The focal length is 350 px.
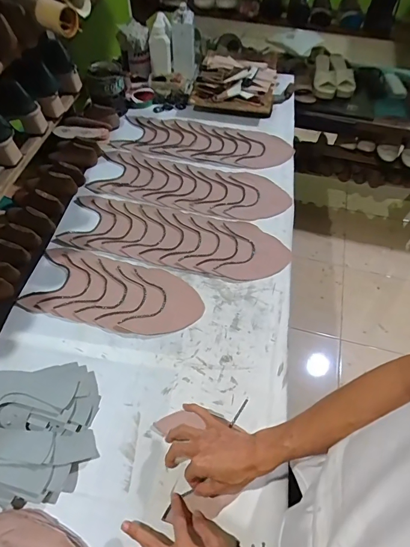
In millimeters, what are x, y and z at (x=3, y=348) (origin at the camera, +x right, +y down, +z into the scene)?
(-397, 148, 698)

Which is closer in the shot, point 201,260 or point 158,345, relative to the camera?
point 158,345

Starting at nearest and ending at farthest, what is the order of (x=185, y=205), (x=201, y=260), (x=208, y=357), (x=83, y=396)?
(x=83, y=396) < (x=208, y=357) < (x=201, y=260) < (x=185, y=205)

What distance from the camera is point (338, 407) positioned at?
0.430 meters

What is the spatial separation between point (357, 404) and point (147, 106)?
3.549 feet

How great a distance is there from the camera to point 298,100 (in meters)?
1.412

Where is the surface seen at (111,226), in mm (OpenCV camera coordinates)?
(-230, -115, 875)

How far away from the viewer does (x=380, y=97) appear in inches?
58.91

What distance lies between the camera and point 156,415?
633 millimetres

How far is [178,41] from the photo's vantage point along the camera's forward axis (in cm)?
116.5

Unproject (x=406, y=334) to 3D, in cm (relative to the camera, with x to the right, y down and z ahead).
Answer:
(88.9, 26.9, 156.5)

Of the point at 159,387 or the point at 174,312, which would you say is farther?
the point at 174,312

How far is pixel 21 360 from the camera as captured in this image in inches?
27.09

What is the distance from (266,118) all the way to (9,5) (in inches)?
28.17

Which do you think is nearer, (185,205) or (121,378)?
(121,378)

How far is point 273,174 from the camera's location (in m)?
0.998

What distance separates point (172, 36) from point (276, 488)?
128.1 cm

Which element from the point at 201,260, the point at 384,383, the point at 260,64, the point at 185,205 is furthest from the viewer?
the point at 260,64

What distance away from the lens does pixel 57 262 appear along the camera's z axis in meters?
0.817

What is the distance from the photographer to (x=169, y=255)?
83.0 cm

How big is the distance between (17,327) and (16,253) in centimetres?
17.0

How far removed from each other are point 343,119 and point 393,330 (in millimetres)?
931

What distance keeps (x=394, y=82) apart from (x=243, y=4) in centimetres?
69.4
